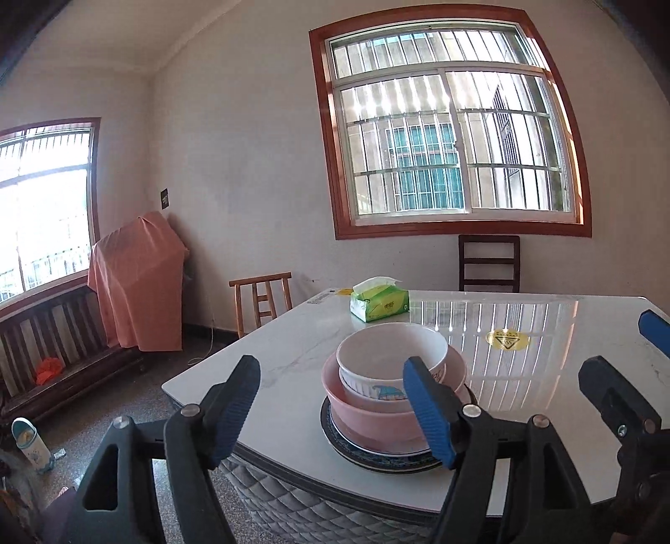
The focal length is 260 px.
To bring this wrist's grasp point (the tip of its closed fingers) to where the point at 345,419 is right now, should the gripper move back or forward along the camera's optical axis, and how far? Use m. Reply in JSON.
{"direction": "forward", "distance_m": 0.097}

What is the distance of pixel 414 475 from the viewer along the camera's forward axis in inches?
7.93

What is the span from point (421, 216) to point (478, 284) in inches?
19.23

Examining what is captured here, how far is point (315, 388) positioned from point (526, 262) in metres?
1.273

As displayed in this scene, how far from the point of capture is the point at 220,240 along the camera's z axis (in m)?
1.902

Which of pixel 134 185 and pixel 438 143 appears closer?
pixel 438 143

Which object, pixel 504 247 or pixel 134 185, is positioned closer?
pixel 504 247

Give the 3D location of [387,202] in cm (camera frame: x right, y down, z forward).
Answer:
(35.2, -53.8, 149.2)

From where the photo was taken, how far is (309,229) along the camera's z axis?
1.550 metres

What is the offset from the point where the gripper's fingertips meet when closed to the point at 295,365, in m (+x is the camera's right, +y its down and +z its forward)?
(-0.065, 0.106, 0.329)

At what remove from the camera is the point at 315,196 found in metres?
1.477

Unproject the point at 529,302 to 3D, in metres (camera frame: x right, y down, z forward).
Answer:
(0.568, 0.036, 0.572)

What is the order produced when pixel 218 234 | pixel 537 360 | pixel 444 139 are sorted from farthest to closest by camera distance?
pixel 218 234, pixel 444 139, pixel 537 360

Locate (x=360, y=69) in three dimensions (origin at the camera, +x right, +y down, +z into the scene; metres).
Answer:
(0.198, -1.472, 1.241)

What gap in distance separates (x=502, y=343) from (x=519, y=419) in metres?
0.217

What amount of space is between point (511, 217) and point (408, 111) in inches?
34.41

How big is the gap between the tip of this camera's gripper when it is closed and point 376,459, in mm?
161

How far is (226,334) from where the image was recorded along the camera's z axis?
7.021 feet

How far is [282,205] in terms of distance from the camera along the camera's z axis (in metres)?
1.589

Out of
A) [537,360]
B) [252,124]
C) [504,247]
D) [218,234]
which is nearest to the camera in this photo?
[537,360]

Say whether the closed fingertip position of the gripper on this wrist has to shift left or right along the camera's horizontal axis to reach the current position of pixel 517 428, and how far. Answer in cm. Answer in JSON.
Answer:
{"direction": "right", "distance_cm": 6.6}

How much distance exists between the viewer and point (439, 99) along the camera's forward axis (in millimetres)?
1128

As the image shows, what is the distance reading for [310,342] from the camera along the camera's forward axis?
0.550 meters

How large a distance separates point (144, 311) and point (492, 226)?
239.1 centimetres

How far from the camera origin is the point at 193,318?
2.336 m

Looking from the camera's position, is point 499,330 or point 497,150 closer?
point 499,330

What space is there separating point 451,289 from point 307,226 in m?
0.921
